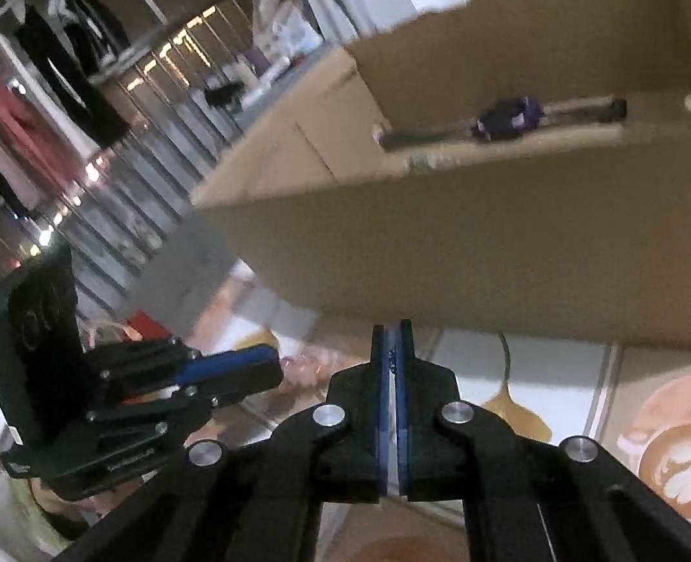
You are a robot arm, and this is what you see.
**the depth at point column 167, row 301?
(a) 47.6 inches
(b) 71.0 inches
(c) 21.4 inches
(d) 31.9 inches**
b

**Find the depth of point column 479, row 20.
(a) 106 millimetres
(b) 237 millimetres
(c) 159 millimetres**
b

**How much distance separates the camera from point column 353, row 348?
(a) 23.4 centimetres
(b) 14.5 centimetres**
a

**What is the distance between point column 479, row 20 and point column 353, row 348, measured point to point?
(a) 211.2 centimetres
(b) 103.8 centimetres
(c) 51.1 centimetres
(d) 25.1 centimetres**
d

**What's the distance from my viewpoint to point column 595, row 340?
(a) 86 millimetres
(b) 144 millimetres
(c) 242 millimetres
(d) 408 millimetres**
b

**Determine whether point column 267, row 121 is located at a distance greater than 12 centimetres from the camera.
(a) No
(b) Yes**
b

